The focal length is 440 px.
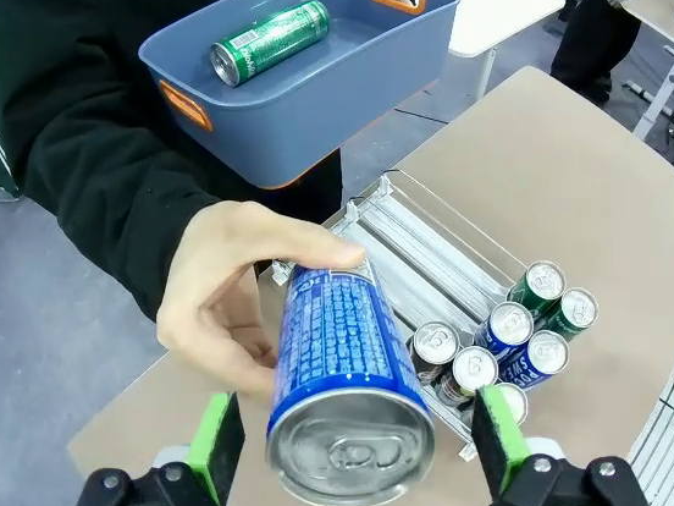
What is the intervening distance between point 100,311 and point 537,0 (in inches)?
74.41

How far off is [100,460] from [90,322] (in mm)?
1203

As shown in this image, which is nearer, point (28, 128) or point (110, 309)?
point (28, 128)

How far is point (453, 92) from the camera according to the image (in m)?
2.148

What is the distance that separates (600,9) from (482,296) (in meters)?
1.833

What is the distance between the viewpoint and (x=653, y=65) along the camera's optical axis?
242.3 cm

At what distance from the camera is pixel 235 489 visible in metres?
0.503

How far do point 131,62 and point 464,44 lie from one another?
803mm

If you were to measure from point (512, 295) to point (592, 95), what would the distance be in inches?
88.63

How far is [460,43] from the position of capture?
0.943 metres

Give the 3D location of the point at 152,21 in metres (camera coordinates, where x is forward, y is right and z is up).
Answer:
(0.399, -0.201, 0.248)

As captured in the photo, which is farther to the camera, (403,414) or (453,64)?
(453,64)

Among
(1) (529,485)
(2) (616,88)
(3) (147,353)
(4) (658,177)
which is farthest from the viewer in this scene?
(2) (616,88)

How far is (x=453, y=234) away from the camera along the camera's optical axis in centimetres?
67.4

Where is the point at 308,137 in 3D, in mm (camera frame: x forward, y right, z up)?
(361, -25, 97)

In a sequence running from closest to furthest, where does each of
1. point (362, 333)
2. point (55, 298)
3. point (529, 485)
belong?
1. point (529, 485)
2. point (362, 333)
3. point (55, 298)

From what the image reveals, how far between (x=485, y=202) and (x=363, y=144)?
1.327m

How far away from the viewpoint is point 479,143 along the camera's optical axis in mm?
770

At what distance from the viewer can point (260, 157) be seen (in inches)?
13.87

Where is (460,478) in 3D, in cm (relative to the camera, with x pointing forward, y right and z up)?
(50.1, 15.8, -29.2)

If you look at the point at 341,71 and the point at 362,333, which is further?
the point at 341,71

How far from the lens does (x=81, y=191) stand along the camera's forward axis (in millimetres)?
320

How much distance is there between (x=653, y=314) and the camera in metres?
0.596
